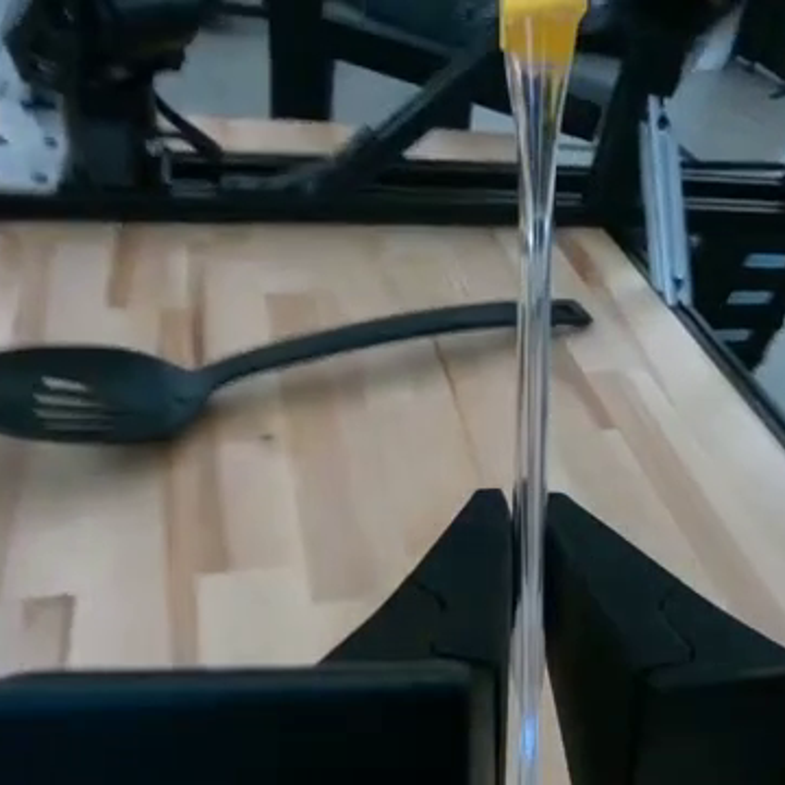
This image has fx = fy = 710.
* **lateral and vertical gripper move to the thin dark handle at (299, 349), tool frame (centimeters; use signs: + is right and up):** -9.2, -4.5
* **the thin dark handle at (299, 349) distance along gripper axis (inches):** 9.9
